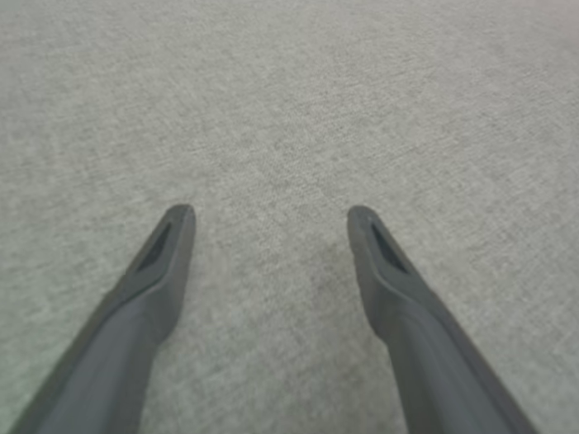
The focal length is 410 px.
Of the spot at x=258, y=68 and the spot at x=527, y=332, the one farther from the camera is the spot at x=258, y=68.
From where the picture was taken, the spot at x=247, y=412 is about 8.4 centimetres away.
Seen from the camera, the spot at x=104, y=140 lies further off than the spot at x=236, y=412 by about 3.7 centimetres.
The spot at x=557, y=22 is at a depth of 26.7 centimetres.
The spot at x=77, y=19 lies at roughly 16.4 centimetres from the camera.
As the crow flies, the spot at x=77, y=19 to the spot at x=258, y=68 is 8.2 centimetres.
